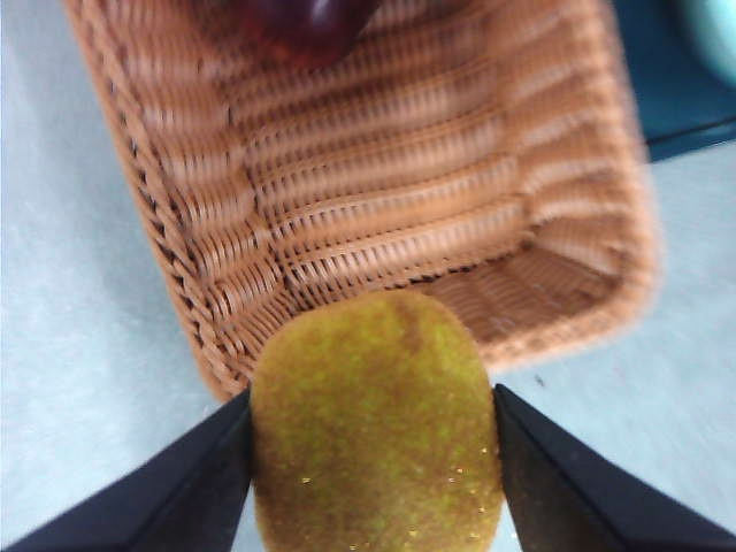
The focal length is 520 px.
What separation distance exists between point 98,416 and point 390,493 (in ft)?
0.787

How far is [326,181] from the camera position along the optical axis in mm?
257

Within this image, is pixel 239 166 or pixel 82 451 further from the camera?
pixel 82 451

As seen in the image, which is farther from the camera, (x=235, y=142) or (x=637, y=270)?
(x=235, y=142)

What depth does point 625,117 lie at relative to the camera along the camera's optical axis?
0.203m

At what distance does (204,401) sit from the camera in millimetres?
281

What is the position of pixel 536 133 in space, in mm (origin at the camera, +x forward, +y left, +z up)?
(235, -71, 64)

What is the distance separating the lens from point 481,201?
259mm

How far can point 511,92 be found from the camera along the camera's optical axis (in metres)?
0.240

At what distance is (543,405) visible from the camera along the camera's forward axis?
0.931 feet

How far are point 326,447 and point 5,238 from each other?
252mm

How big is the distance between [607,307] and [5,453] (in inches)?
12.40

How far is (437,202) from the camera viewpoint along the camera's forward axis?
25.8 centimetres

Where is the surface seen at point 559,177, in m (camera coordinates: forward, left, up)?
(0.230, -0.080, 0.043)

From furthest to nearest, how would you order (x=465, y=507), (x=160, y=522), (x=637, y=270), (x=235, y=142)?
(x=235, y=142) → (x=637, y=270) → (x=465, y=507) → (x=160, y=522)

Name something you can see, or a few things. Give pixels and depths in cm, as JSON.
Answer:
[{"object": "yellowish fruit", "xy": [377, 424], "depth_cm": 10.1}]

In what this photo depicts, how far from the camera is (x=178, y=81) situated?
227 millimetres

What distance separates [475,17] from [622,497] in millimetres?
229
